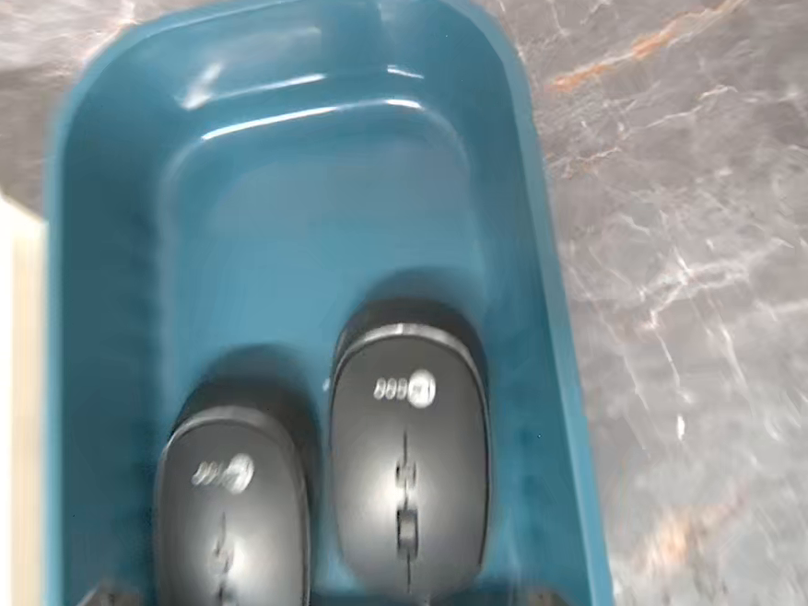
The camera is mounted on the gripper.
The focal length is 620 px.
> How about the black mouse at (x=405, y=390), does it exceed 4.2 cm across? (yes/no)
Yes
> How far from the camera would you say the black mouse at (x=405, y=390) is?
212 mm
